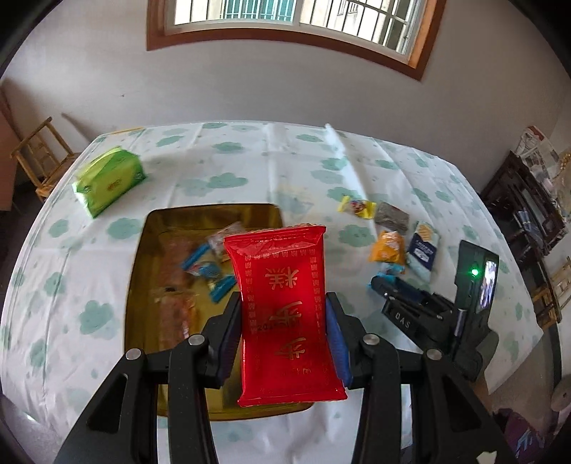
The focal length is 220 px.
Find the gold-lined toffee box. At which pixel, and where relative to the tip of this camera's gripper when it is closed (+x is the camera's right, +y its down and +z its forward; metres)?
[143, 285], offset (-0.166, 0.016, 0.085)

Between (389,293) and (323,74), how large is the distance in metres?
1.165

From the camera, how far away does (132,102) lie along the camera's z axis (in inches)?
33.50

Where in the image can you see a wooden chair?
[39,157]

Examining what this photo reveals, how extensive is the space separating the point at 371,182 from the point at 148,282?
443 mm

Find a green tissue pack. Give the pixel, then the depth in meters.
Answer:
[108, 180], 0.276 meters

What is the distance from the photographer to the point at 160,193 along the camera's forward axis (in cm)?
32.9

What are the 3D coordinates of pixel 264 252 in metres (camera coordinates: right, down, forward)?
(-0.011, 0.005, 0.121)

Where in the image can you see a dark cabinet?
(518, 213)

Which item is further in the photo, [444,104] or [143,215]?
[444,104]

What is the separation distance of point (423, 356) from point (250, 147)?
1.539ft

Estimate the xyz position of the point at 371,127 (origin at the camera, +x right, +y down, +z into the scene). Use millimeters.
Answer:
(544, -721, 1167)

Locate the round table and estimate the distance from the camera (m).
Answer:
[249,160], 0.411 m

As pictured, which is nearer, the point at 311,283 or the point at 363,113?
the point at 311,283

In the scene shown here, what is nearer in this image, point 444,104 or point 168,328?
point 168,328

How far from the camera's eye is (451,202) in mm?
462

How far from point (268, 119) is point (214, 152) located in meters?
0.862

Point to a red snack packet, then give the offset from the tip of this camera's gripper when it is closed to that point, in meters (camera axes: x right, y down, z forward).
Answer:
(282, 307), offset (-0.001, -0.001, -0.020)

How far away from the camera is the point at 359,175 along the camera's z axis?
16.34 inches

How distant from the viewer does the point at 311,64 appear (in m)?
0.850

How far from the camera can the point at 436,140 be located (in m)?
1.208

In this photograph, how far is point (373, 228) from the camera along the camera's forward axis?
34.4cm

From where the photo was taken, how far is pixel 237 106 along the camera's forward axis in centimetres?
102.3
